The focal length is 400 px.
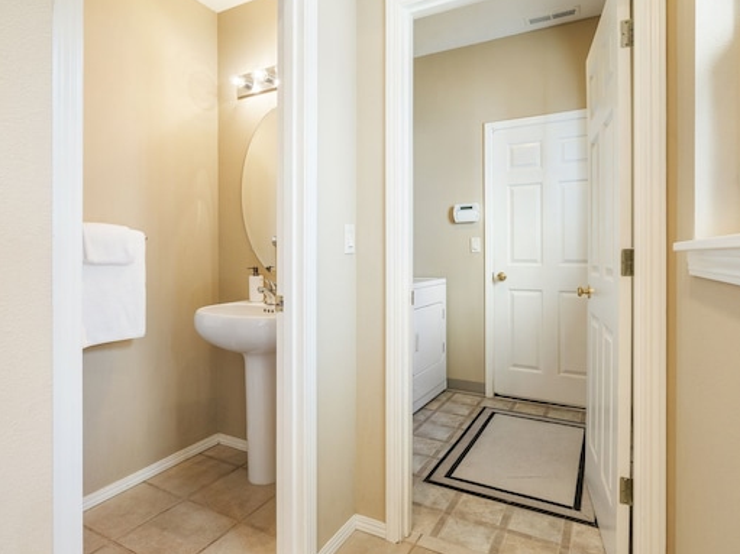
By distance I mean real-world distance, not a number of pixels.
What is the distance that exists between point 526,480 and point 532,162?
7.24 feet

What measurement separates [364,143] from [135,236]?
3.69 feet

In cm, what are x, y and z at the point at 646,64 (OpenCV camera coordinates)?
(83, -64, 118)

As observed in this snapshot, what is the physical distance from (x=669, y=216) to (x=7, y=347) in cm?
159

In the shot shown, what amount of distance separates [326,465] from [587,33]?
325 centimetres

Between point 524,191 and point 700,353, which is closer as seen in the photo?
point 700,353

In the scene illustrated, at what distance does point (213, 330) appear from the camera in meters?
1.77

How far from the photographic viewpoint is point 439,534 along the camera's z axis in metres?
1.64

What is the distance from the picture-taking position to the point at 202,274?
7.74ft

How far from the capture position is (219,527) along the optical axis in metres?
1.68

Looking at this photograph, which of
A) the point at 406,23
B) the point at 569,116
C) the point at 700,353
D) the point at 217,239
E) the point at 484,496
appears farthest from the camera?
the point at 569,116

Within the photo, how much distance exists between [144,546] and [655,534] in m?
1.78

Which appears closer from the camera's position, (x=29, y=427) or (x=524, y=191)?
(x=29, y=427)

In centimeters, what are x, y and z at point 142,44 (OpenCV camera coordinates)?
(-114, -117, 197)

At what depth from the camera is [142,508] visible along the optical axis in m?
1.81

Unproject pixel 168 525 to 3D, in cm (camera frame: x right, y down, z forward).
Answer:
(-84, 103, 169)

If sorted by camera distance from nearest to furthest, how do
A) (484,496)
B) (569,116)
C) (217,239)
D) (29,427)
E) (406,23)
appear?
(29,427) < (406,23) < (484,496) < (217,239) < (569,116)

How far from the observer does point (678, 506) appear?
3.75 ft

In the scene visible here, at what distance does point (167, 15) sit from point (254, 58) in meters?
0.47

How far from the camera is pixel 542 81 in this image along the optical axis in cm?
295

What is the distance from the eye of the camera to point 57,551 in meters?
0.70

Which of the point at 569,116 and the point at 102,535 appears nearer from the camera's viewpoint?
the point at 102,535

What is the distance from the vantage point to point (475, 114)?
127 inches
